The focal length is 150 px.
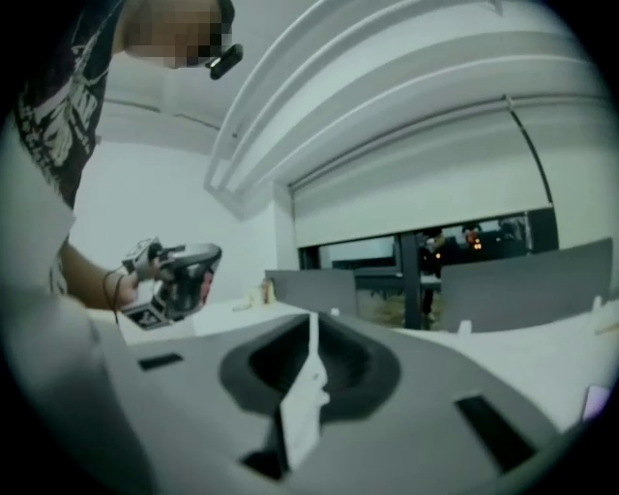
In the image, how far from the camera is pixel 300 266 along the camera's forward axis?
1.35 metres

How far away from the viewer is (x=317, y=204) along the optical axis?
3.768 feet

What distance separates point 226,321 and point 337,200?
3.474 ft

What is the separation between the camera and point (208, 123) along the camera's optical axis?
163.4cm

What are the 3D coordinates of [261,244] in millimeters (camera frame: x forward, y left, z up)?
(1385, 505, -6)

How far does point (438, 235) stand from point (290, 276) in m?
0.89

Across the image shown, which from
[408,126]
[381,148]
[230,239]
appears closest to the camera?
[408,126]

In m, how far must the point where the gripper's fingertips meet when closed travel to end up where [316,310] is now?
0.73

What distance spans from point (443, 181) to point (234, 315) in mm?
1405

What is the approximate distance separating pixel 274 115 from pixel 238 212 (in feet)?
4.35

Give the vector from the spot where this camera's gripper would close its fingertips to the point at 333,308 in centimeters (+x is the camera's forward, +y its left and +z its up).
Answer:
(57.9, -10.8, -27.4)

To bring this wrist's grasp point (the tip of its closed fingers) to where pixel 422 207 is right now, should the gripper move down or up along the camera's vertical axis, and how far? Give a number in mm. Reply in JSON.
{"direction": "up", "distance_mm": 239}

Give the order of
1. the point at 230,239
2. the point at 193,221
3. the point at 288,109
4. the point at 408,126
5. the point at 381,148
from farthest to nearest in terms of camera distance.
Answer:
the point at 230,239
the point at 193,221
the point at 288,109
the point at 381,148
the point at 408,126

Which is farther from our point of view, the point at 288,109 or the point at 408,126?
the point at 288,109

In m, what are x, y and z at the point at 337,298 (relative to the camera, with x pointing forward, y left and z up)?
(0.670, -0.116, -0.264)

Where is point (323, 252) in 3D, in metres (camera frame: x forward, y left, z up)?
(1.273, -0.094, -0.082)

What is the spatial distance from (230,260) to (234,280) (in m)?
0.25

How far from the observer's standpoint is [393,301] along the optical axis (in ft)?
2.69

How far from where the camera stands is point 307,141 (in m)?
0.96

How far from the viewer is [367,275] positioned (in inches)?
36.43

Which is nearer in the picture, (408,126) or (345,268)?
(408,126)

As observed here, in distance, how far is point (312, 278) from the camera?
77.7 centimetres

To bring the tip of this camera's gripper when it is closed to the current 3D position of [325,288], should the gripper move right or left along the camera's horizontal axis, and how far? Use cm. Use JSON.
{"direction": "right", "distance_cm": 7.1}

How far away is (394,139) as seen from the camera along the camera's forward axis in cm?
69.9

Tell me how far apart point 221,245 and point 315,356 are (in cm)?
163.3

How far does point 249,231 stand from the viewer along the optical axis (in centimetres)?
163.1

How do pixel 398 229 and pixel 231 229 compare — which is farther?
pixel 231 229
